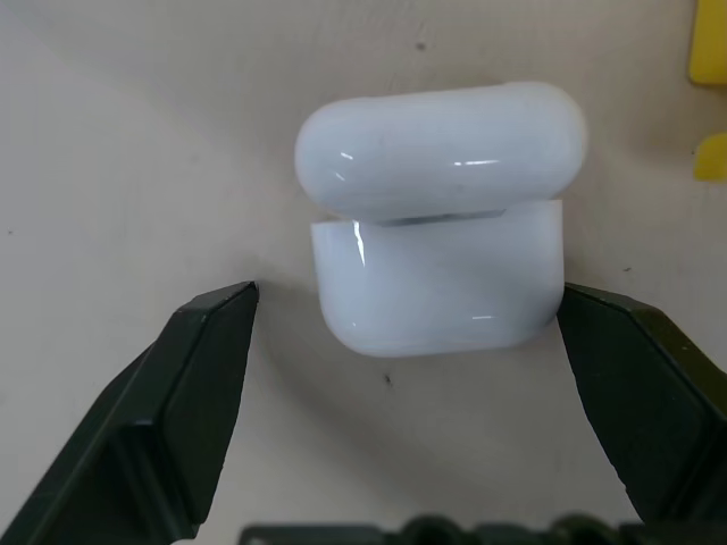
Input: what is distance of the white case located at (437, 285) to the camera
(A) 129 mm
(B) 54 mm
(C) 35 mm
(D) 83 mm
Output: (D) 83 mm
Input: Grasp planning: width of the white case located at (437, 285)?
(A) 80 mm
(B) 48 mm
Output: (B) 48 mm
